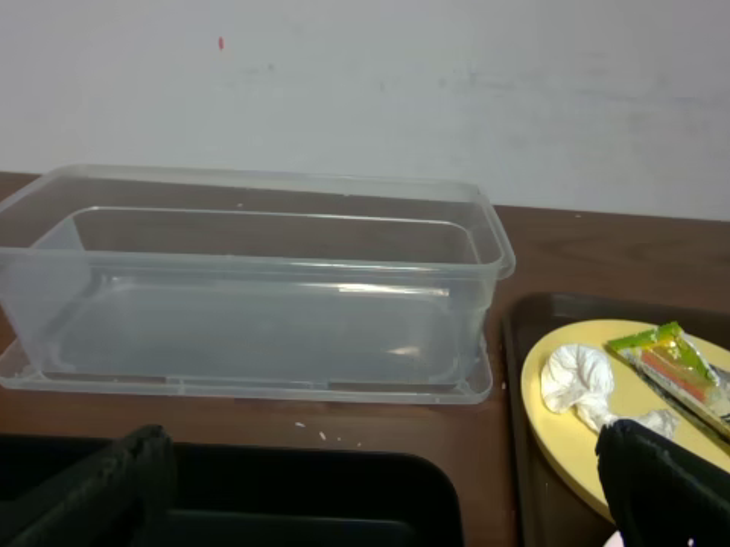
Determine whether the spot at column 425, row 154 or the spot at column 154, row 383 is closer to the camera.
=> spot at column 154, row 383
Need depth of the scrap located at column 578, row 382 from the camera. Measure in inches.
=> 12.2
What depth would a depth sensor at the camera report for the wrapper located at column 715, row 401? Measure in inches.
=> 12.4
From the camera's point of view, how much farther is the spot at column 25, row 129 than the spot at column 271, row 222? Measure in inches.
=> 7.4
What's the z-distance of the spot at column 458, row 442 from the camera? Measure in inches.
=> 11.7
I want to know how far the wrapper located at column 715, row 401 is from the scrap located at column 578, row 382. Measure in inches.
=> 3.8
